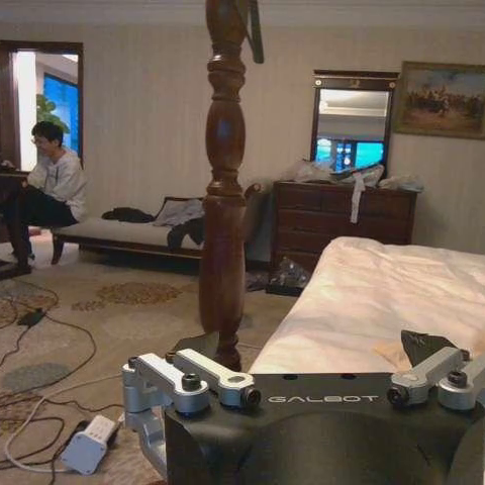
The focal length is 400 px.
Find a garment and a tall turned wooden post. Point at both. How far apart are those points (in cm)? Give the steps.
Garment: pixel (62, 179), depth ~ 323.7 cm
Tall turned wooden post: pixel (221, 285), depth ~ 82.1 cm
Gap across the image ~ 184.0 cm
Depth gap = 323.7 - 82.1 = 241.6 cm
Distance = sqrt(gap across the image**2 + depth gap**2) = sqrt(184.0**2 + 241.6**2) = 303.7 cm
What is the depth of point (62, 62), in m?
4.243
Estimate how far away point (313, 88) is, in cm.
370.5
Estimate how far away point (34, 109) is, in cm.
460.7
